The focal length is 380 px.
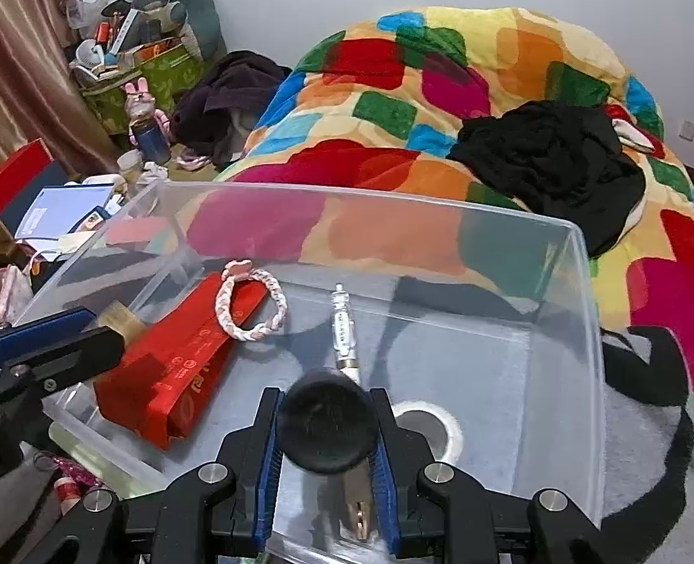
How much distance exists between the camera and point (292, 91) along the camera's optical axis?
67.8cm

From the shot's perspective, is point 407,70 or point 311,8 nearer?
point 407,70

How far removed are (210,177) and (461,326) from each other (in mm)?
844

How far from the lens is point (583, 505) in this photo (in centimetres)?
7.4

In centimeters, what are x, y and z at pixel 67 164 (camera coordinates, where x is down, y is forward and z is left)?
(-59.1, 139.1, 130.8)

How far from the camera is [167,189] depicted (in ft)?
0.748

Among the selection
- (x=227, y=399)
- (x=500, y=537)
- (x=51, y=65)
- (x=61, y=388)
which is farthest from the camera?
(x=51, y=65)

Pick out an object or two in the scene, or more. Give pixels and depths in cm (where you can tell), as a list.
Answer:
- red packet [179, 360]: 18.0 cm
- tape roll [426, 428]
- braided bracelet [250, 306]
- pen [344, 329]
- spray bottle [330, 428]: 9.9 cm

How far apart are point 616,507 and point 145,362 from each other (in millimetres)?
250

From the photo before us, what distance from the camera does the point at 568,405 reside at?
0.114 meters

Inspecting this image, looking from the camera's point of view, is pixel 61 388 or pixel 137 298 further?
pixel 137 298

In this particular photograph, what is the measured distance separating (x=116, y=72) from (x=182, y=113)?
92.4cm

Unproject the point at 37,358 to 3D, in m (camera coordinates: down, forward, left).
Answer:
(0.026, 0.103, 0.113)

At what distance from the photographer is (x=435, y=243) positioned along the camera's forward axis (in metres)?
0.191

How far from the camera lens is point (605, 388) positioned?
16.0 cm

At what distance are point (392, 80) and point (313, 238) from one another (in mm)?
541

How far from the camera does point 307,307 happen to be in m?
0.232

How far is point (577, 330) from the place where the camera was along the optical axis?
0.124 meters
